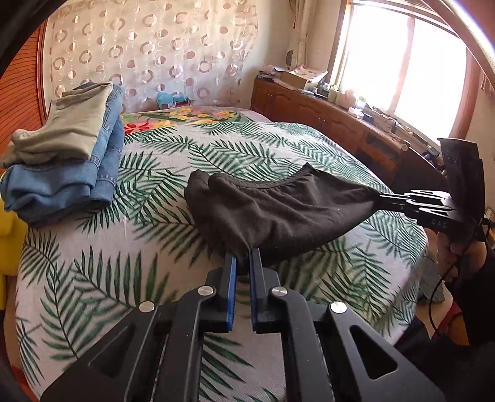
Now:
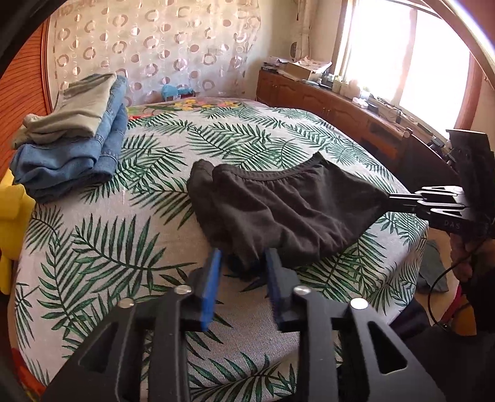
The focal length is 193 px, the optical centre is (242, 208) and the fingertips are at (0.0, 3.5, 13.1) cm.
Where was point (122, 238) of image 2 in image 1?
[129, 278]
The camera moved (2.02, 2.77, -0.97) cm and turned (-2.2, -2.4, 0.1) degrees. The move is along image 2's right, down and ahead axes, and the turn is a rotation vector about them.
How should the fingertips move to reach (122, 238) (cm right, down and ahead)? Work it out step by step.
Match in image 1: (129, 278)
Lens distortion: too large to triangulate
Depth by eye ≈ 15.7 cm
Right of the camera ≈ -11.5 cm
Down from the camera ≈ 2.8 cm
From the fingertips = (right, down, depth) - fingertips = (-11.5, 2.8, 15.7) - (0.0, 3.5, 13.1) = (-11.5, -0.7, 2.6) cm
Would closing now pinch that exact spot? no
